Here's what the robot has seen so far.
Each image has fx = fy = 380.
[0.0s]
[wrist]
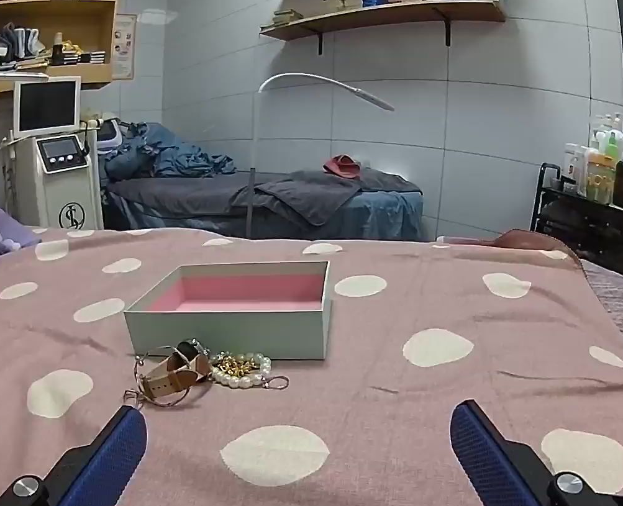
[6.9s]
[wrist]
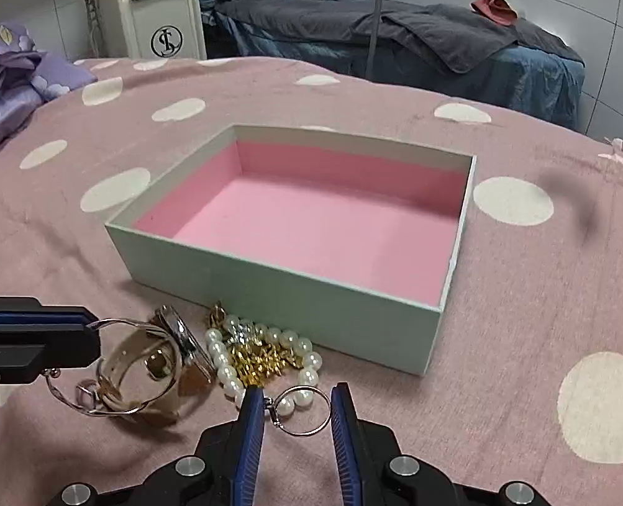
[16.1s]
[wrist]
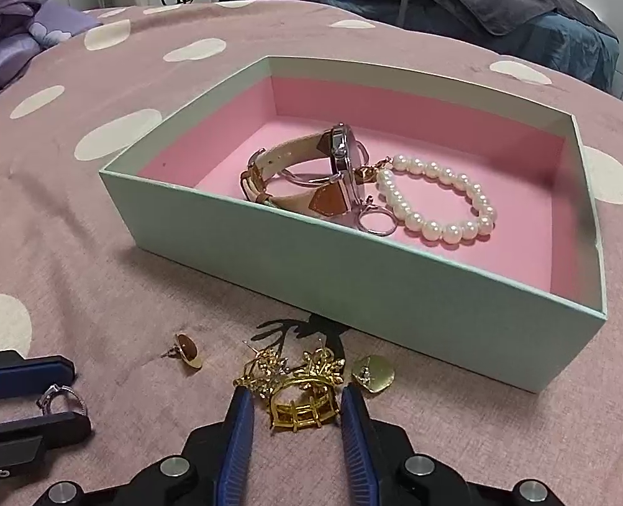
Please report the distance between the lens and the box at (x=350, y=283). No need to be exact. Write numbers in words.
one hundred twenty-two millimetres
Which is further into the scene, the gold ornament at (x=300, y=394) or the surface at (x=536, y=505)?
the gold ornament at (x=300, y=394)
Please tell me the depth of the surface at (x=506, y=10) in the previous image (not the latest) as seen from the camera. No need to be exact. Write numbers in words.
seven hundred one millimetres
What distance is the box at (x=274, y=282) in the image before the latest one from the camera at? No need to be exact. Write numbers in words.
one hundred seventy-two millimetres
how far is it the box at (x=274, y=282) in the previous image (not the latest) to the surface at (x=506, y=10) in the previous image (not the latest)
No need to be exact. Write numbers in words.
nine hundred forty-eight millimetres
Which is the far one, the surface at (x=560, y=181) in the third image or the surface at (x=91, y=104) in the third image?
the surface at (x=91, y=104) in the third image
